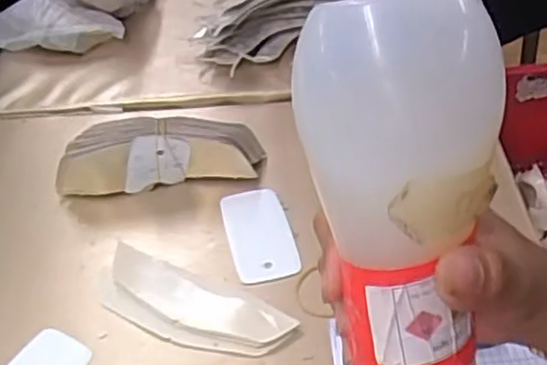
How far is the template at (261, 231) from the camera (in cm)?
57.8
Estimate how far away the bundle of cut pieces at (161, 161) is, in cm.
62.3
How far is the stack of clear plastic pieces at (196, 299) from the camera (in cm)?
52.0
